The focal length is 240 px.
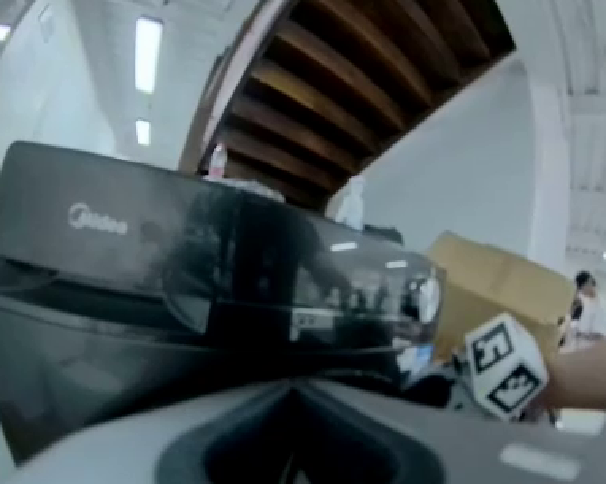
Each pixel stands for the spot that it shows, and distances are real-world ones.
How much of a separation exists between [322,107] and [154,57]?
160.0 cm

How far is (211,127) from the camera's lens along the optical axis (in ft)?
5.058

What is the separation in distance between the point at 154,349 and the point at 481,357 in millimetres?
322

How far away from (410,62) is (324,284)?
1.799 m

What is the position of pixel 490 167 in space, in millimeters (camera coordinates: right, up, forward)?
(1198, 495, 1301)

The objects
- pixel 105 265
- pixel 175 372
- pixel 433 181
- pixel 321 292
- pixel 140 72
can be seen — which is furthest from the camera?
pixel 140 72

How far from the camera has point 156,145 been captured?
12.706 feet

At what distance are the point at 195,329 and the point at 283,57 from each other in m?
1.580

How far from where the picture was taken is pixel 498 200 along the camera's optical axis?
123.9cm

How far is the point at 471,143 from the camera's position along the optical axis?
141.7 cm

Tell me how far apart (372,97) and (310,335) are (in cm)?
170.9

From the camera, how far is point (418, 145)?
174.9 cm

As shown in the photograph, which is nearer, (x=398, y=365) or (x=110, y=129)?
(x=398, y=365)

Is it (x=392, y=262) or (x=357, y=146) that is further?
(x=357, y=146)

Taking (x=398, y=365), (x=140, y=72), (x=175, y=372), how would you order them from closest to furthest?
1. (x=175, y=372)
2. (x=398, y=365)
3. (x=140, y=72)

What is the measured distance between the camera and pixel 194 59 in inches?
78.56

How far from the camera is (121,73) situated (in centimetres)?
217.3

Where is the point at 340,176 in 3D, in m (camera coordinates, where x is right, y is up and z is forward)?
(0.351, 0.614, 2.219)

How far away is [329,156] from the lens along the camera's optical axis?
1877mm

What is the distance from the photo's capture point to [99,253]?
5.50 inches

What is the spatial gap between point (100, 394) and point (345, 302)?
24.2 centimetres

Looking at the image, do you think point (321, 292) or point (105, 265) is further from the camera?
point (321, 292)

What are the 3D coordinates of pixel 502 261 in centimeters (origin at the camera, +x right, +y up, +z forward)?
(73.4, -5.6, 74.3)
